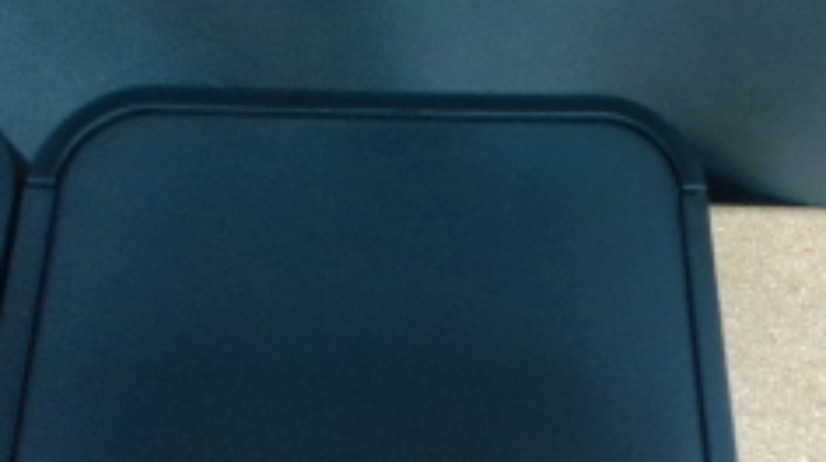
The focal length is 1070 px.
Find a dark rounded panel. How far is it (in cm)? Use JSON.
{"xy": [372, 330], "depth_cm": 18.0}
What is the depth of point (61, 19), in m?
0.402
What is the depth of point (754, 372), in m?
0.497
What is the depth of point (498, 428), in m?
0.175
